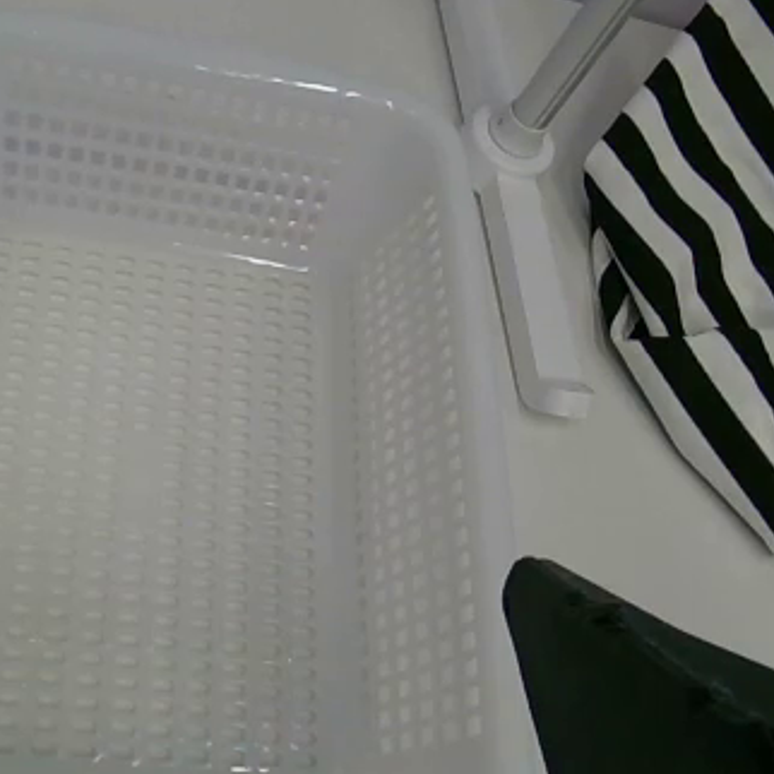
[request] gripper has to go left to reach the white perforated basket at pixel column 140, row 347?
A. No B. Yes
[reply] B.
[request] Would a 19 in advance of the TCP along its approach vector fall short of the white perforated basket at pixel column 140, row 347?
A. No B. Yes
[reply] A.
